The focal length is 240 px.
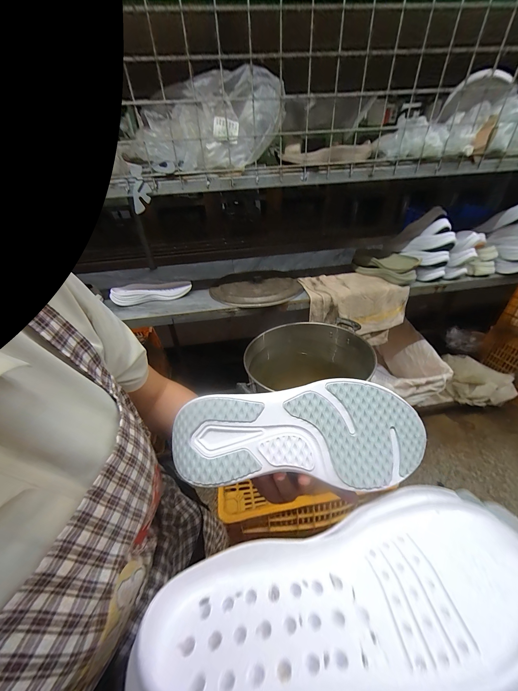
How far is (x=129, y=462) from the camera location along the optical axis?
0.649ft

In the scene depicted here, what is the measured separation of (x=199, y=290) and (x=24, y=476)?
0.91m

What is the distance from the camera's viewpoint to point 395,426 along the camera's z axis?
247 millimetres

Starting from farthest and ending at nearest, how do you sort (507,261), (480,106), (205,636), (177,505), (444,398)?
(444,398) > (507,261) > (480,106) > (177,505) > (205,636)

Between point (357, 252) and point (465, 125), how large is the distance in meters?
0.51

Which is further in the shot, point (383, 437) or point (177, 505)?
point (177, 505)

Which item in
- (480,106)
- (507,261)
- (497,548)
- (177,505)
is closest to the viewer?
(497,548)

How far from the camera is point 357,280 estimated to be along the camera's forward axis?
3.312ft

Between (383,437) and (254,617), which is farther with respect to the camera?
(383,437)

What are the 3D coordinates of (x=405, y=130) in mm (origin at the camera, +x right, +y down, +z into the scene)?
(397, -580, 636)

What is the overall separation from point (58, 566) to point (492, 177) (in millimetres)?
2491

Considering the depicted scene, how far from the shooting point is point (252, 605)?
0.17 m

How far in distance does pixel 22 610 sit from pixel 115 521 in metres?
0.06

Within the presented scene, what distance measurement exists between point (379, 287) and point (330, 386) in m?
0.84

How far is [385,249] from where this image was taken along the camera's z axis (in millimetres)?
1080

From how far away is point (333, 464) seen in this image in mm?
233

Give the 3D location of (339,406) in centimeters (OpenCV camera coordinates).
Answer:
(8.4, 6.3, 24.4)

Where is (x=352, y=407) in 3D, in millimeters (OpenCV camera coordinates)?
(97, 64, 243)

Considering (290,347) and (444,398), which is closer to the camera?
(290,347)

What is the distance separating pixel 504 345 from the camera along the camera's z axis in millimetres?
1533

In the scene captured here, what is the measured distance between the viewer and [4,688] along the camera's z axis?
116mm

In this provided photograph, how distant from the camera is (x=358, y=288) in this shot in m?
0.94

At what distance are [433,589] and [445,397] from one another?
5.648 ft
